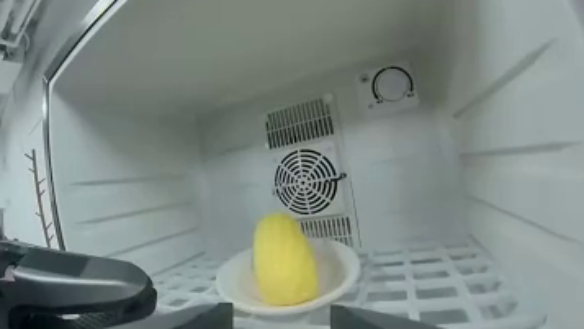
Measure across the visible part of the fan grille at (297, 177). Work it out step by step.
Actual size ≈ 8.5 cm
Edges: (276, 167), (335, 196)
Size in pixels = √((335 - 276)² + (196 - 167)²) = 66 px
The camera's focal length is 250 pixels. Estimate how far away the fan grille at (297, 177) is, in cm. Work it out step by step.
Distance from the camera = focal length · actual size / size in pixels = 250 · 8.5 / 66 = 32.2 cm
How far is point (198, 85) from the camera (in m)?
0.285
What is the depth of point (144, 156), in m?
0.297
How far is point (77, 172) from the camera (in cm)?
21.8
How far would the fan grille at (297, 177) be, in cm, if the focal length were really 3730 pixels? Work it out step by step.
Distance from the camera = focal length · actual size / size in pixels = 3730 · 8.5 / 66 = 480.4 cm
